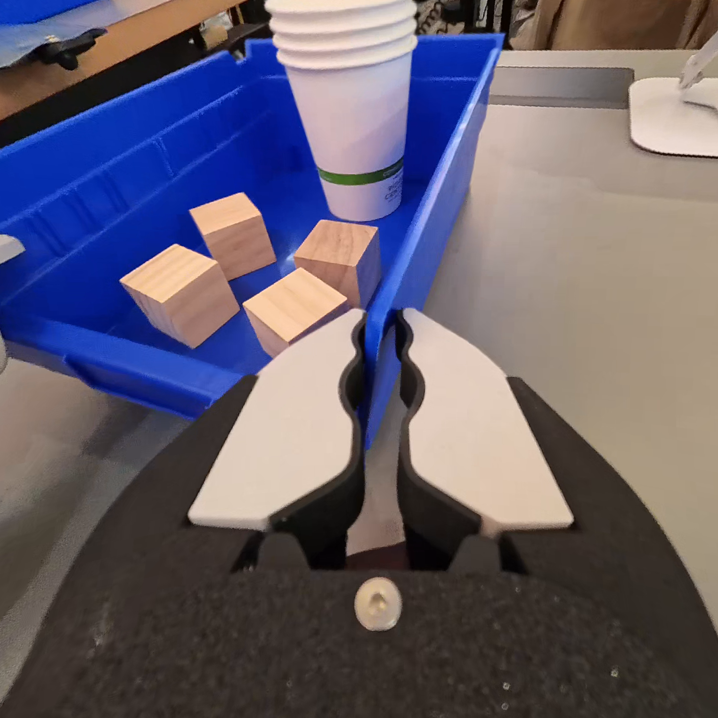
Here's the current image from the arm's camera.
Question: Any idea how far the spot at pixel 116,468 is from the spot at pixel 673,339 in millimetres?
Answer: roughly 315 millimeters

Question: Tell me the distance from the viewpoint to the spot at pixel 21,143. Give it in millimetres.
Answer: roughly 194 millimeters

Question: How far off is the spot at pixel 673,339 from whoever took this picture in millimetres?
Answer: roughly 205 millimeters

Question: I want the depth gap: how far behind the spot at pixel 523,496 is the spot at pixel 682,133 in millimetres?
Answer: roughly 250 millimeters

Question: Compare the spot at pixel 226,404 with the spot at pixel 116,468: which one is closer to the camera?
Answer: the spot at pixel 226,404

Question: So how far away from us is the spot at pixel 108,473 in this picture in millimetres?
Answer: roughly 213 millimeters

